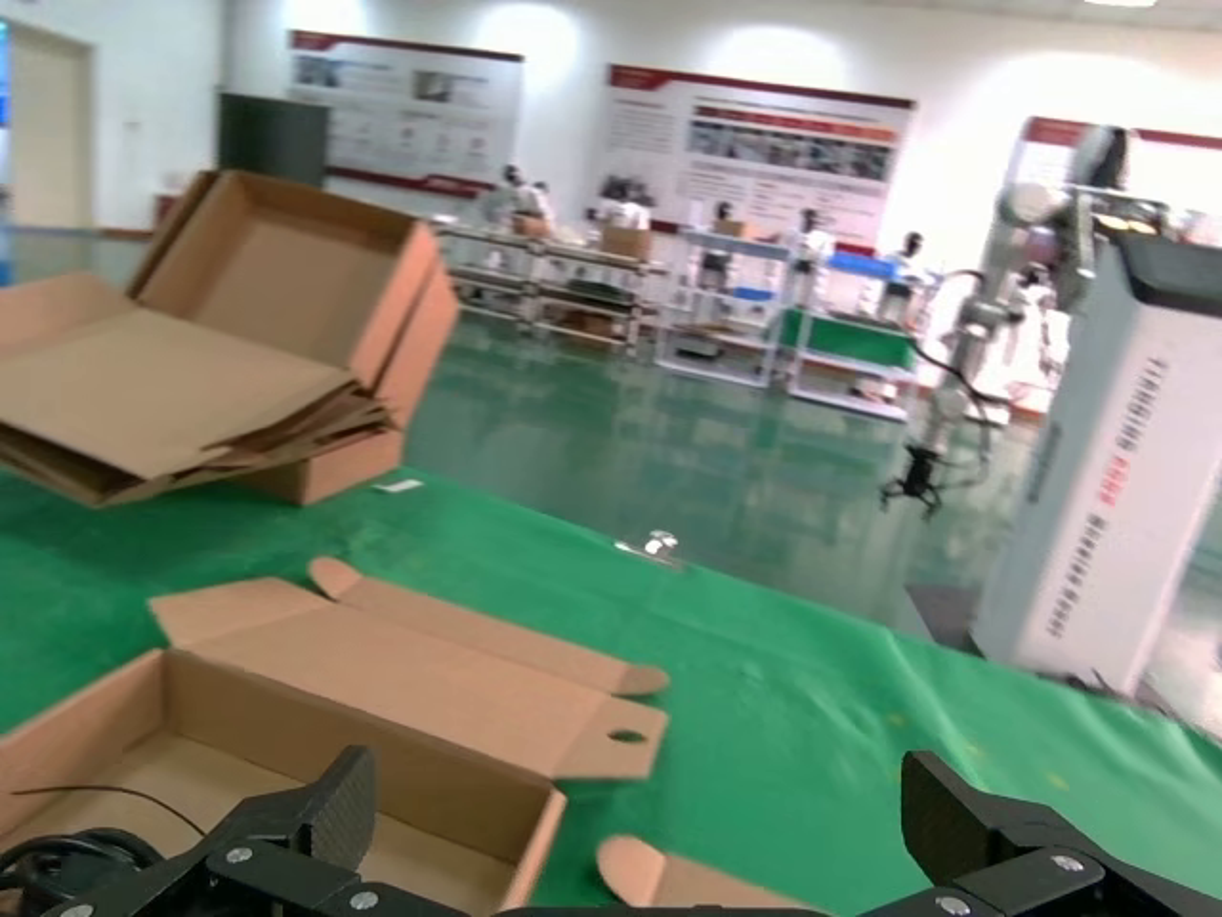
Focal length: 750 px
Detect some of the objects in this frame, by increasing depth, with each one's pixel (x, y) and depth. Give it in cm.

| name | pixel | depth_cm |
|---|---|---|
| flattened cardboard sheet | [642, 875] | 39.5 |
| open cardboard box | [470, 721] | 42.9 |
| flattened cardboard sheet | [547, 725] | 45.7 |
| flattened cardboard sheet | [146, 394] | 58.9 |
| stacked cardboard box | [287, 337] | 75.6 |
| metal clamp | [661, 547] | 81.8 |
| metal shelf rack | [804, 352] | 494.1 |
| open cardboard box | [726, 228] | 550.5 |
| metal shelf rack | [713, 335] | 551.5 |
| open cardboard box | [627, 243] | 553.2 |
| wall poster board | [694, 144] | 583.3 |
| metal shelf rack | [556, 279] | 590.6 |
| wall poster board | [415, 117] | 640.6 |

